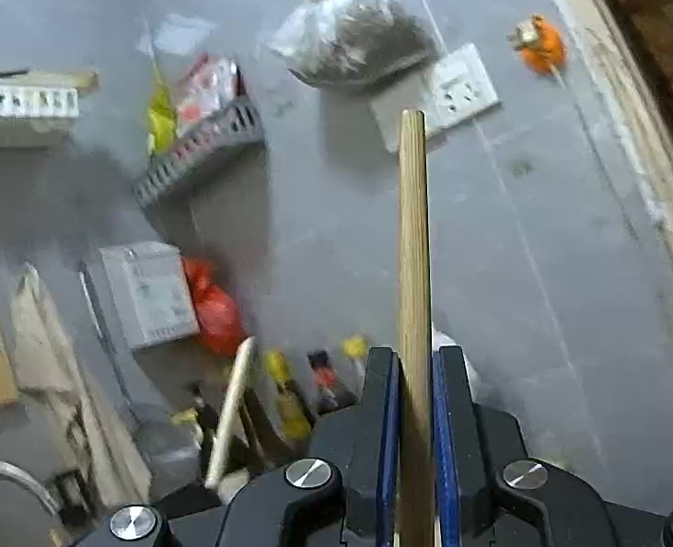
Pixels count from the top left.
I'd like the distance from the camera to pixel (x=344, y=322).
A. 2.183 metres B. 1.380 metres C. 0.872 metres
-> C.
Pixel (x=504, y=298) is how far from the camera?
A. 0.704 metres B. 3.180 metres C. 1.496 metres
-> A.
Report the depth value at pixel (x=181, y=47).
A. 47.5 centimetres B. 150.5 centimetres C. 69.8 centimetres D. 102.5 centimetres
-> D.
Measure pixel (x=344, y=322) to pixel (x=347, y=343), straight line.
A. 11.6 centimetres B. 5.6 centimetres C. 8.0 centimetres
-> B.
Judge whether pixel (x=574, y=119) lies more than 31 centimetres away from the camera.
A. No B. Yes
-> B.
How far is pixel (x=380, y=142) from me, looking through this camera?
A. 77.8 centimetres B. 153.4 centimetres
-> A.
